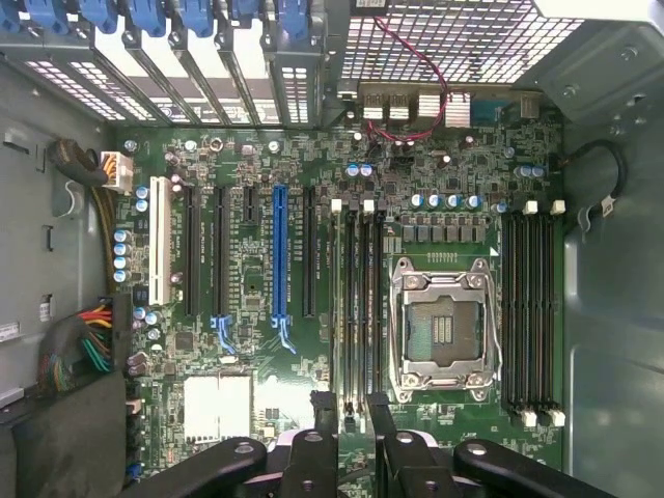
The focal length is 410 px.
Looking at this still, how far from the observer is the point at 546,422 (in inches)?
11.03

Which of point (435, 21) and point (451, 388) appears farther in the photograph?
point (451, 388)

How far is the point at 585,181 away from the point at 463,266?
100mm

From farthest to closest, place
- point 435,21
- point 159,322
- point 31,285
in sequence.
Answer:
1. point 159,322
2. point 31,285
3. point 435,21

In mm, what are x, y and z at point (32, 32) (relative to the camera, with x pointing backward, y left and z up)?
(-176, 130, 96)

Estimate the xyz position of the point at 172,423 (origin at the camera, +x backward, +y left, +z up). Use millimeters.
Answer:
(-284, 111, -119)

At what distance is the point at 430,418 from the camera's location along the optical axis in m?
0.292

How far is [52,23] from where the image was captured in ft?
0.558

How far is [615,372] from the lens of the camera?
25.0 centimetres

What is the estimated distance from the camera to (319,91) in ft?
0.749

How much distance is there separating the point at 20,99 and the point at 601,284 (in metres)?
0.351

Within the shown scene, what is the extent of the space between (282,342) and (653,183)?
0.235 m

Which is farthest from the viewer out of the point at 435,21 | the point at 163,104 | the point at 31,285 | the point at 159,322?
the point at 159,322

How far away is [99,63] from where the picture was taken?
194 millimetres

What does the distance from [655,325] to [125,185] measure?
0.332 meters

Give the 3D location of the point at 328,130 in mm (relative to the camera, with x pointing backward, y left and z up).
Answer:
(-292, 2, 89)

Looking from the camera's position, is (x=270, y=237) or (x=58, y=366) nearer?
(x=58, y=366)

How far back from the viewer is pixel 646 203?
0.226 metres

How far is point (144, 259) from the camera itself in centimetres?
28.4

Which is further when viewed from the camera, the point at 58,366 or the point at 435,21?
the point at 58,366

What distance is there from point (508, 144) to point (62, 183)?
0.296 metres

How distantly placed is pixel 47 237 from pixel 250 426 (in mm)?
174

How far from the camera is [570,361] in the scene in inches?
11.49
